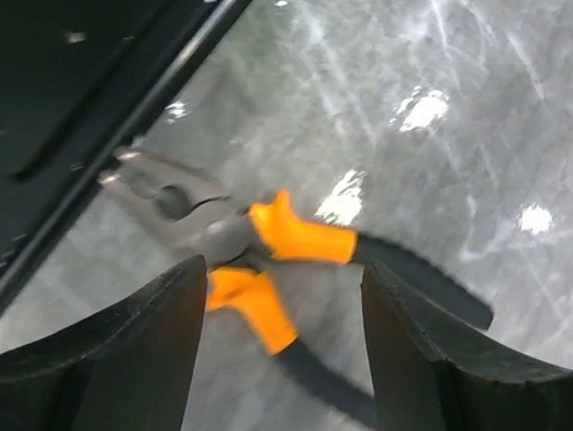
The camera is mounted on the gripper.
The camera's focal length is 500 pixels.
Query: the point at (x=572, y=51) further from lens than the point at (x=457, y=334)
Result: yes
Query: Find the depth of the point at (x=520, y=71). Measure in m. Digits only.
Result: 0.181
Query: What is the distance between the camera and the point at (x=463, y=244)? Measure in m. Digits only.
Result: 0.185
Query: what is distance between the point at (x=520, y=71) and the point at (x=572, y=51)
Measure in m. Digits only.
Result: 0.022
